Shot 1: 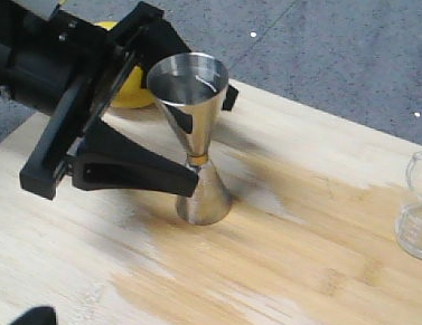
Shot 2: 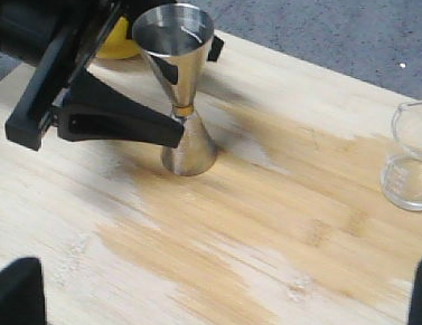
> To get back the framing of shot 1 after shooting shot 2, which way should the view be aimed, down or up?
Up
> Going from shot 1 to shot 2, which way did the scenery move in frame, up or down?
Up
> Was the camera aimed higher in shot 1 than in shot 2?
Yes
